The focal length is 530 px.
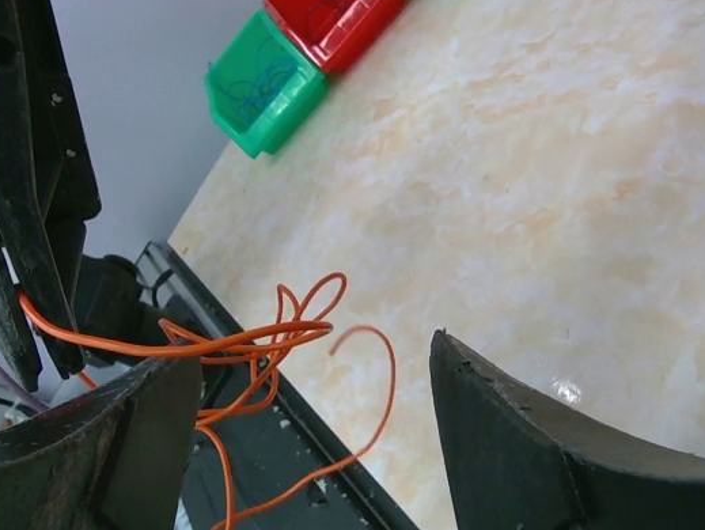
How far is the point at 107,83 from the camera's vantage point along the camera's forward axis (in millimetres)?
702

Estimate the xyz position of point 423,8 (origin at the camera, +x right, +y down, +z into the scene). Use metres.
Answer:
(0.069, -0.252, 0.529)

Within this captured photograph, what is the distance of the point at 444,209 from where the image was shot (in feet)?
1.22

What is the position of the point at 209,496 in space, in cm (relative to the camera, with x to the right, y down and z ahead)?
(-10.9, 17.6, 39.6)

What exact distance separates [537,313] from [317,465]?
0.557 ft

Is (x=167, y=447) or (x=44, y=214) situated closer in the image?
(x=167, y=447)

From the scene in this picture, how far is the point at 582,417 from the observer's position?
0.09 metres

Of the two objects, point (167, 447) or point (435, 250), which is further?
point (435, 250)

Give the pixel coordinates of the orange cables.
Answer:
[258, 345]

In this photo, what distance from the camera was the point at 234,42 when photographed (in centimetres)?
67.1

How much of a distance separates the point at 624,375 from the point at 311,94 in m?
0.44

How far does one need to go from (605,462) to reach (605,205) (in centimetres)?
25.0

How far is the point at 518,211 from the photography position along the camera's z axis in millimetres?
326

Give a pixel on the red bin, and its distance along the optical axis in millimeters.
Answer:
[352, 37], 550 millimeters

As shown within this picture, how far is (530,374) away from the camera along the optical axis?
10.70 inches

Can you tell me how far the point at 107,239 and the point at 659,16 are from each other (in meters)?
0.71

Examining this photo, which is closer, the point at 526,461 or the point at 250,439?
the point at 526,461

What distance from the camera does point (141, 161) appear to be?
75.4 centimetres

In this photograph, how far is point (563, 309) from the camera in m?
0.28
